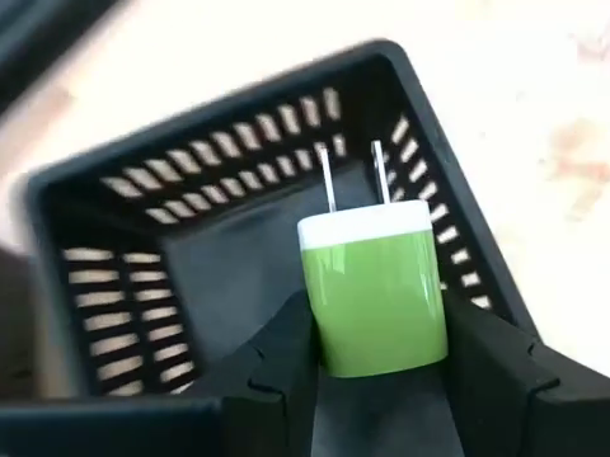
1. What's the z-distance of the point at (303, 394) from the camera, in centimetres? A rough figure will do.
8 centimetres, roughly.
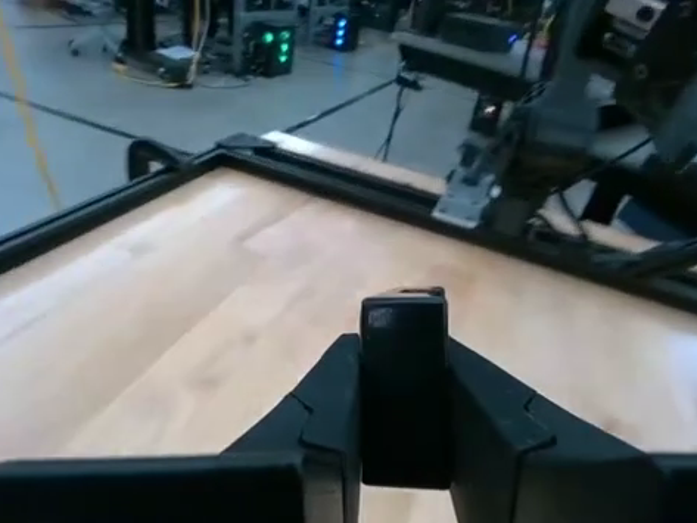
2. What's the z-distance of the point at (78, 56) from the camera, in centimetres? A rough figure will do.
398 centimetres, roughly.
